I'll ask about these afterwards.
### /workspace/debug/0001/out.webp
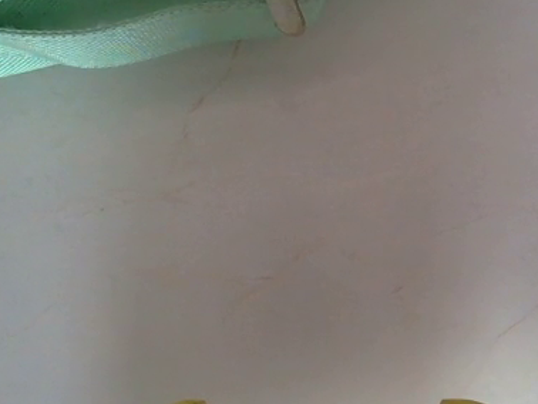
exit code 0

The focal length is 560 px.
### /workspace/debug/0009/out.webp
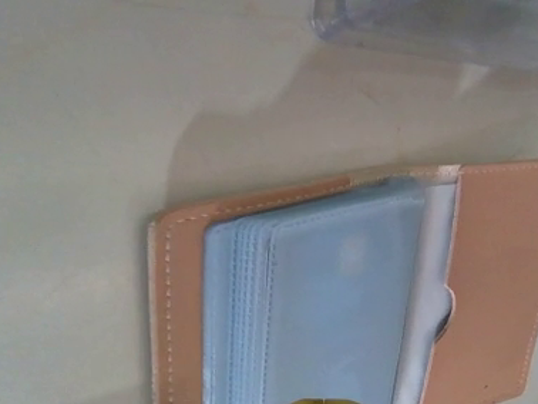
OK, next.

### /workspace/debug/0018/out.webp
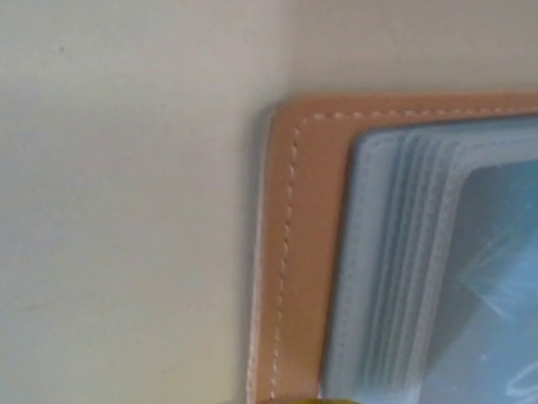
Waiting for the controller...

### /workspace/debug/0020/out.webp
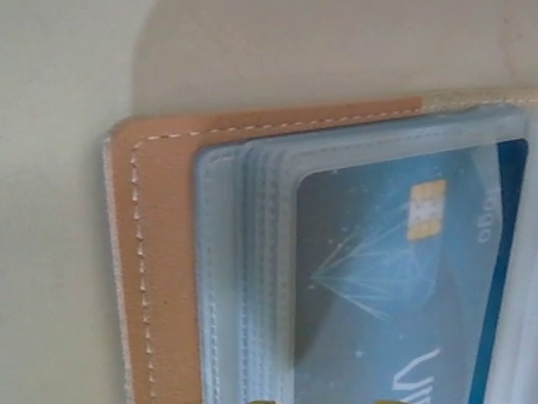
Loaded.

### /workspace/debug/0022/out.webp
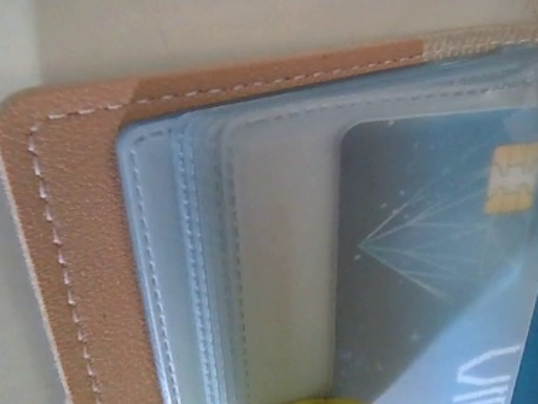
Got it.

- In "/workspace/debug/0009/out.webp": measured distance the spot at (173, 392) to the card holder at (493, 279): 120 mm.
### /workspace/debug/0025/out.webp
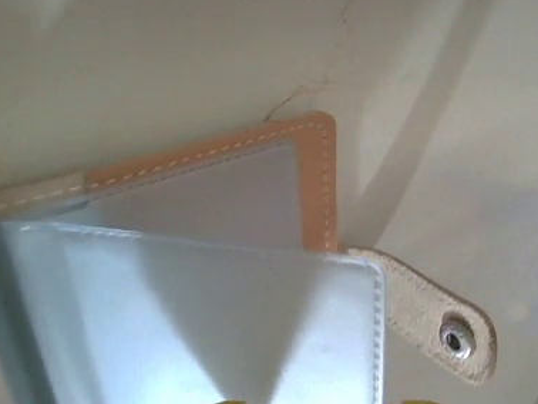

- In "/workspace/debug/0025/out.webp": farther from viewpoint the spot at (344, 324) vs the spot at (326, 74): The spot at (326, 74).
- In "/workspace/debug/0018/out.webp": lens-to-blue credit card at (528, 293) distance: 93 mm.
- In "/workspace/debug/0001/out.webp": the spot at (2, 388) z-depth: 223 mm.
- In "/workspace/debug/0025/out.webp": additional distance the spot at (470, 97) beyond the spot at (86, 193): 66 mm.
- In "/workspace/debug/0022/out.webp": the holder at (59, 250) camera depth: 70 mm.
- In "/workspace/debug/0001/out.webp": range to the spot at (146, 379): 221 mm.
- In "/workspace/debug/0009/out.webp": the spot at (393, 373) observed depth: 178 mm.
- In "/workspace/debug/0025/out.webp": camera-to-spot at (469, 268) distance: 205 mm.
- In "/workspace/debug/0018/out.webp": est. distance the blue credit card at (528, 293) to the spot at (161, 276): 62 mm.
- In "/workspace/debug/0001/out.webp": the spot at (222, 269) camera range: 221 mm.
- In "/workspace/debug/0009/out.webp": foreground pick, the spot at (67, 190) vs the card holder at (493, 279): The spot at (67, 190).
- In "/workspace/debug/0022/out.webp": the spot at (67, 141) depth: 65 mm.
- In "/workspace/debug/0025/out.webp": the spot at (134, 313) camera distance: 103 mm.
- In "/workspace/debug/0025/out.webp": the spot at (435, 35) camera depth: 153 mm.
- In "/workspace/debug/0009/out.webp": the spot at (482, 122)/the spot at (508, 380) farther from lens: The spot at (508, 380).
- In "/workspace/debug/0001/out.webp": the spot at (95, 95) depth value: 225 mm.
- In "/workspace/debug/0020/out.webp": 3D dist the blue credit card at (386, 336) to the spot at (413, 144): 38 mm.
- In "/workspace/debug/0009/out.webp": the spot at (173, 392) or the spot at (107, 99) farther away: The spot at (173, 392).
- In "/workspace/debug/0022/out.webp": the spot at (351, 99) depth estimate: 71 mm.
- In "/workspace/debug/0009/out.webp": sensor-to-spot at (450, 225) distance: 177 mm.
